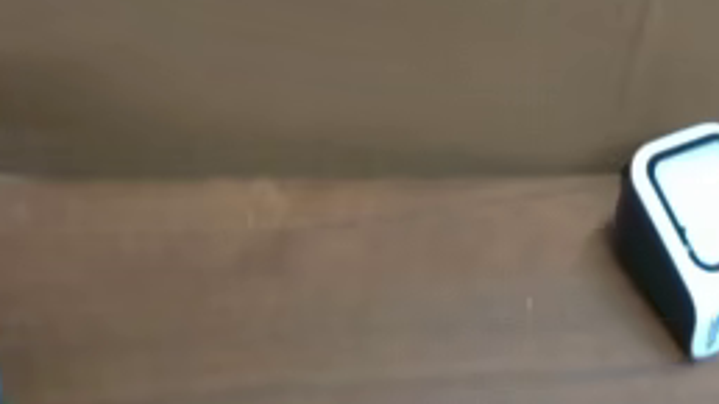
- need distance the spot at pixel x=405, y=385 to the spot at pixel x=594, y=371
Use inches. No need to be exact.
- 5 inches
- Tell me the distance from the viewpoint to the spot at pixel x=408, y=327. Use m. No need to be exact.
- 0.58 meters
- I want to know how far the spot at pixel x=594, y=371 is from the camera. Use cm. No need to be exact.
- 55 centimeters
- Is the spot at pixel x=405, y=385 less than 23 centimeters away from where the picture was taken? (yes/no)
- No
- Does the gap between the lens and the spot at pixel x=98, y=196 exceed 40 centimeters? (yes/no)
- Yes
